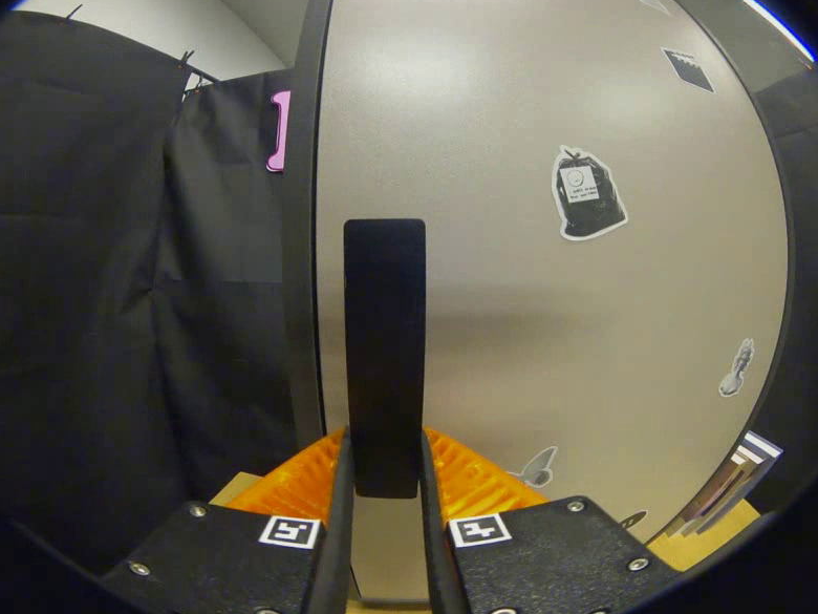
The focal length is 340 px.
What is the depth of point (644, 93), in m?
0.14
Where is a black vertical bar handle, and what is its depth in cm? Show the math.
Location: (385, 240)
Edges: (346, 358), (423, 358)
Size in pixels = 423 - 346 = 77 px
Physical size ~ 2.7 cm
Depth = focal length * physical size / size in pixels = 340 * 2.7 / 77 = 11.9 cm
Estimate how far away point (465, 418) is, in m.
0.16
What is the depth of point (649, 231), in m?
0.14
